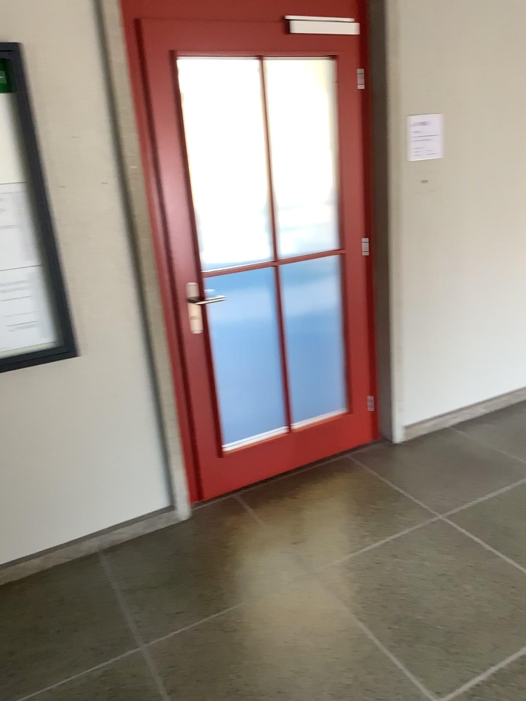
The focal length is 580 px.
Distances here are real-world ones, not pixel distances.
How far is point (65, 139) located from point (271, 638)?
1.91 m

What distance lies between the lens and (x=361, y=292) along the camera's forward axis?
3037mm

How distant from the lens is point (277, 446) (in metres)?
2.98

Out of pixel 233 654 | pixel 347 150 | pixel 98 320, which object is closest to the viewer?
pixel 233 654

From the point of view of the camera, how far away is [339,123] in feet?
9.10

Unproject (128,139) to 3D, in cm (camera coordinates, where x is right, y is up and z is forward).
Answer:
(-52, 79, 228)

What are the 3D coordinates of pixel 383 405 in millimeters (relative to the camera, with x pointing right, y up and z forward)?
(669, -344, 3213)

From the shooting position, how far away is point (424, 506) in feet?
8.67

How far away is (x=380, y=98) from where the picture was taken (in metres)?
2.77

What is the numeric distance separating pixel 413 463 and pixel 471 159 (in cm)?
164

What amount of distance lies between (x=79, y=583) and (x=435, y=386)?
7.03ft

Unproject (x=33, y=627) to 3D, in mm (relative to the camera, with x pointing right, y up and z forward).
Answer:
(-827, -1027, 2111)

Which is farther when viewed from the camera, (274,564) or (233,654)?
(274,564)

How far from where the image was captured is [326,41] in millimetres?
2645

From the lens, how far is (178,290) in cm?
254

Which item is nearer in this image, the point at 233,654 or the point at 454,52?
the point at 233,654

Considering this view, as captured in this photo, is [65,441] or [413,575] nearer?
[413,575]

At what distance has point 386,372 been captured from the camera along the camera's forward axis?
3168 millimetres

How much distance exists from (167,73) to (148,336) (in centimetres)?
106

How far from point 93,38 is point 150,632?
7.03 feet

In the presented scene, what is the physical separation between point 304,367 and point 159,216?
108cm

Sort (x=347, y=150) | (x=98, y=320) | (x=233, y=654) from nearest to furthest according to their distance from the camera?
(x=233, y=654) → (x=98, y=320) → (x=347, y=150)

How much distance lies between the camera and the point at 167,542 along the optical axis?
2.54m
